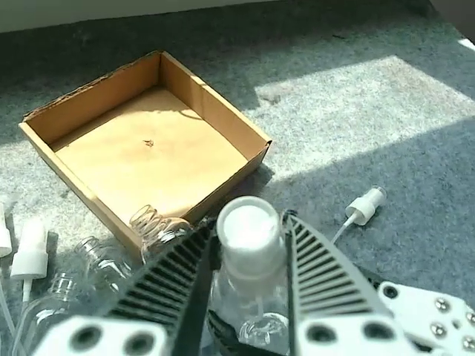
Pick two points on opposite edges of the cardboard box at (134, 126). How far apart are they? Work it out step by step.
Actual span ≈ 16.0 cm
Edges: (92, 81), (210, 206)
Span in pixels = √((210 - 92)² + (206 - 81)²) = 172 px
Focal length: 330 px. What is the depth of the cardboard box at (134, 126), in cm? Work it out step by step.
Distance from the camera = focal length × actual span / span in pixels = 330 × 16.0 / 172 = 30.7 cm
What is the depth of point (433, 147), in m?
0.407
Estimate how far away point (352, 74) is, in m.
0.453
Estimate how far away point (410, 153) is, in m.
0.395
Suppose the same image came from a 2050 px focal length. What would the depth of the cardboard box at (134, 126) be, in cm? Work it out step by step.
Distance from the camera = focal length × actual span / span in pixels = 2050 × 16.0 / 172 = 190.7 cm
